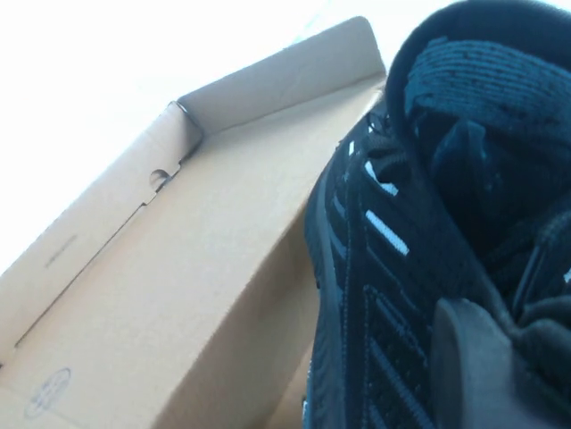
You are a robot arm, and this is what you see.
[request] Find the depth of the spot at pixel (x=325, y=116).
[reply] 34.7 centimetres
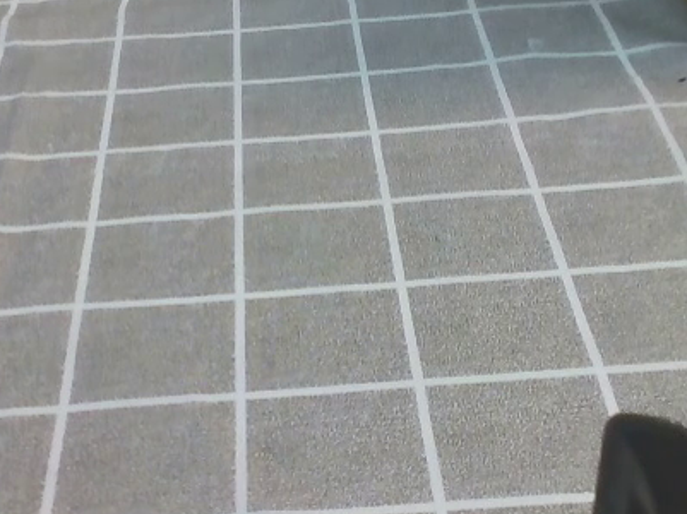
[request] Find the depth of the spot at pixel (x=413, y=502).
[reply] 25.5 centimetres
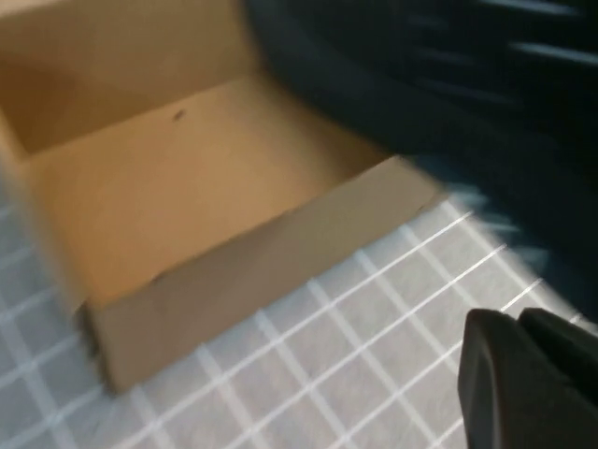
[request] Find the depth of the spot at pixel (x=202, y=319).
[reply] 35.8 centimetres
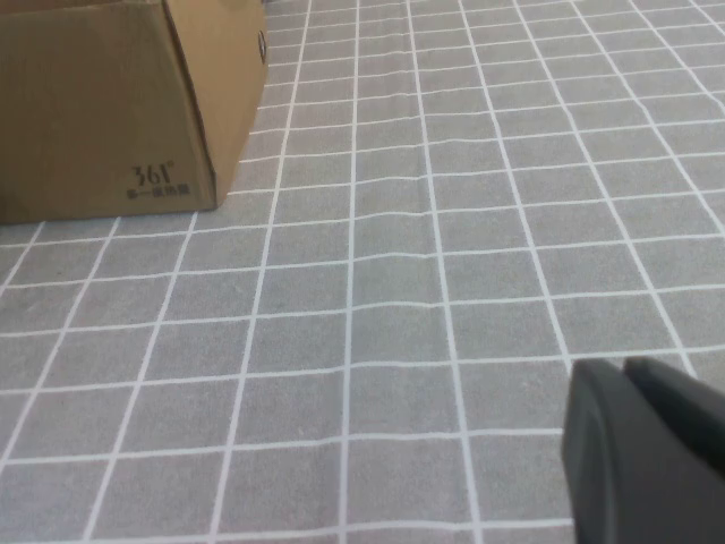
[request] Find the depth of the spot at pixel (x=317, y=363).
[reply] 31.4 centimetres
